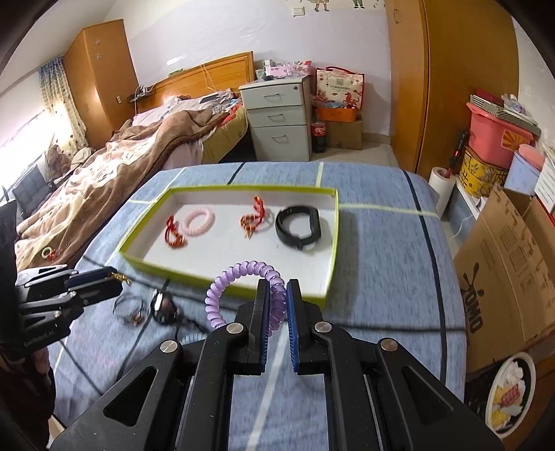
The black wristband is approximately 2.0 inches in width.
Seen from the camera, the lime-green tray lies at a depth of 9.9 inches.
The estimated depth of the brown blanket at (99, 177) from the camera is 32.8 inches.
